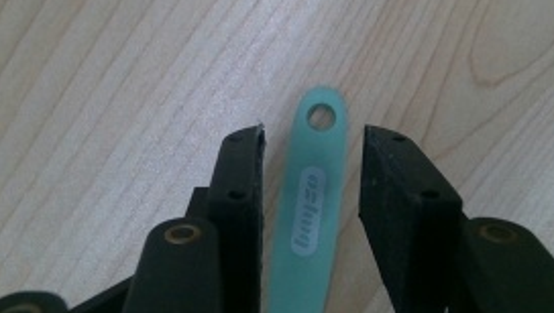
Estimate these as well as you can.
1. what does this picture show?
a flat teal handle with a hole at its end lies on a light wood surface between two black gripper fingers.
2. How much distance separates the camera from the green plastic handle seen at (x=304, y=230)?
Approx. 131 mm.
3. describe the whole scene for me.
two black gripper fingers reach in from the bottom of the view, one on each side of a flat teal handle. the handle has a rounded end with a hole in it and a paler oval label with writing on it. everything is over a light wood-grain surface with nothing else on it in view.
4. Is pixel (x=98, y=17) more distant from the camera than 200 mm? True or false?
False.
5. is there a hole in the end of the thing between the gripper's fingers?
yes, there's a round hole near its rounded end.
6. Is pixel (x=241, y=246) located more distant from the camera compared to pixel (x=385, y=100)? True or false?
False.
